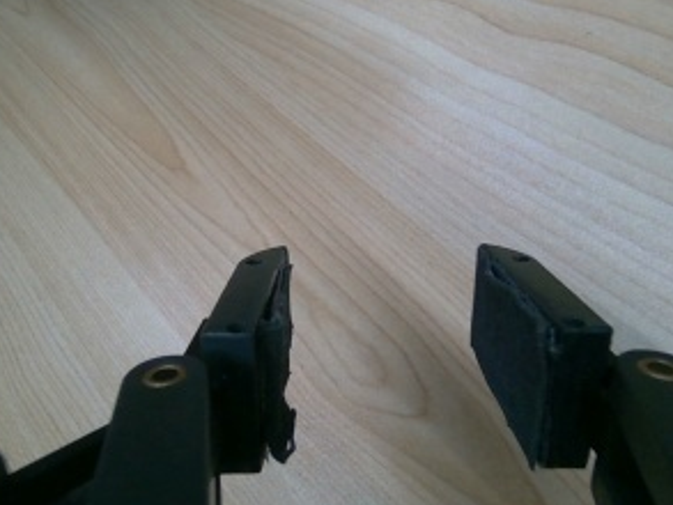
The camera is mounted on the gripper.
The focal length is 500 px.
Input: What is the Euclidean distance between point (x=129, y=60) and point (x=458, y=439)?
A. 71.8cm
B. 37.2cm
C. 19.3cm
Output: C
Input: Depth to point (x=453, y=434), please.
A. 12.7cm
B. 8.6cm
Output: A
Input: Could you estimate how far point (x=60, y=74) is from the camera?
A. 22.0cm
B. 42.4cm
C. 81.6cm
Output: A
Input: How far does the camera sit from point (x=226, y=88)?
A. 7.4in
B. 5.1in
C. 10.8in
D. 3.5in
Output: A
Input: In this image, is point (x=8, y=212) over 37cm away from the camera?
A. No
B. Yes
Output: A
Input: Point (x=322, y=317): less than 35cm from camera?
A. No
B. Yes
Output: B
